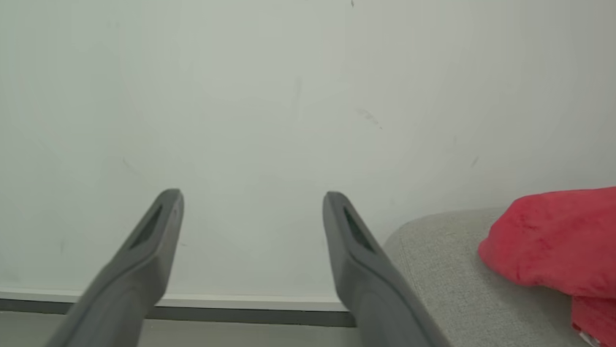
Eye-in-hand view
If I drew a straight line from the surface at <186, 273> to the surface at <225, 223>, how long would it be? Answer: approximately 15.6 centimeters
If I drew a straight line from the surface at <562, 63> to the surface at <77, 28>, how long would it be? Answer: approximately 70.8 centimeters
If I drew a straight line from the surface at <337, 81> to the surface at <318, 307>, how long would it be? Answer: approximately 43.4 centimeters
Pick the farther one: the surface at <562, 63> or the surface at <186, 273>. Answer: the surface at <186, 273>
